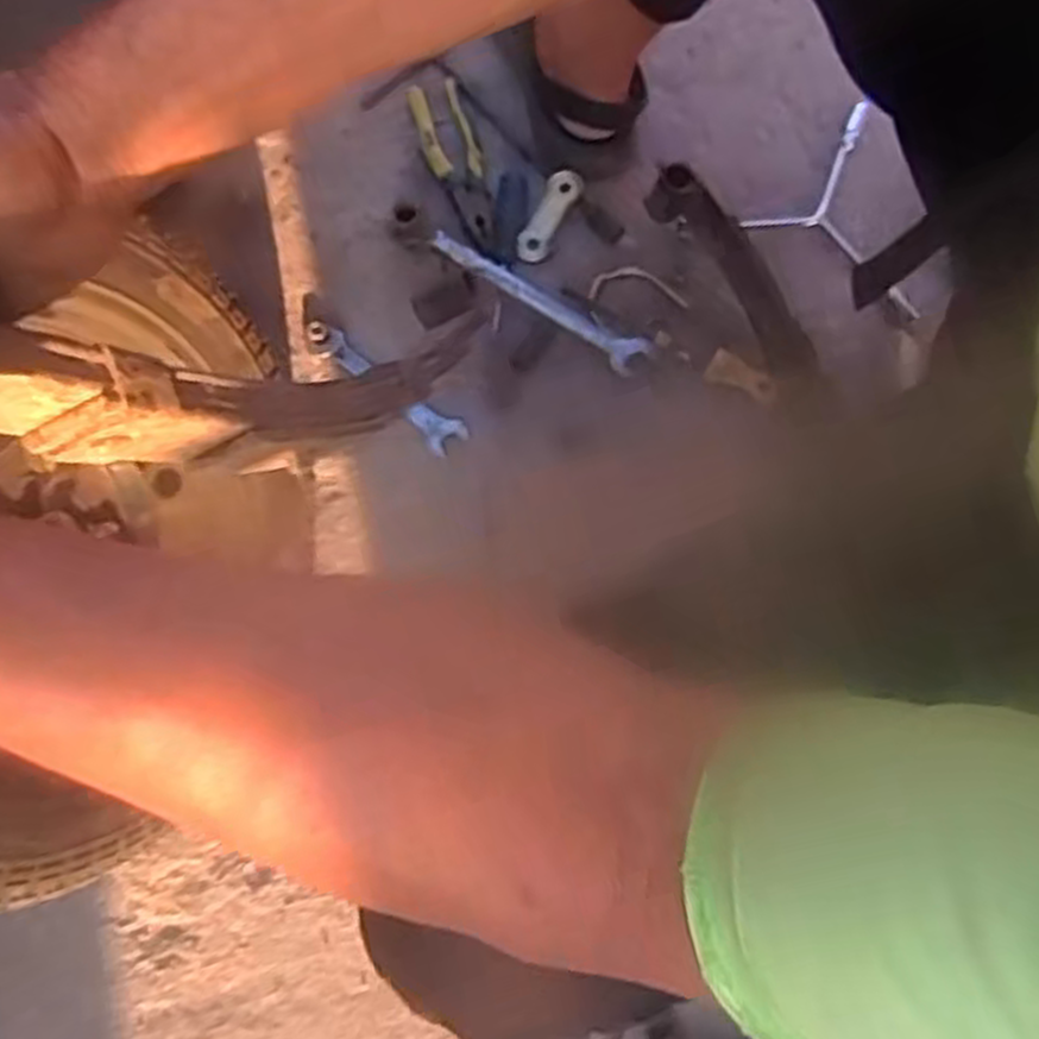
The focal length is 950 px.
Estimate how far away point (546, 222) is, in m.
0.90
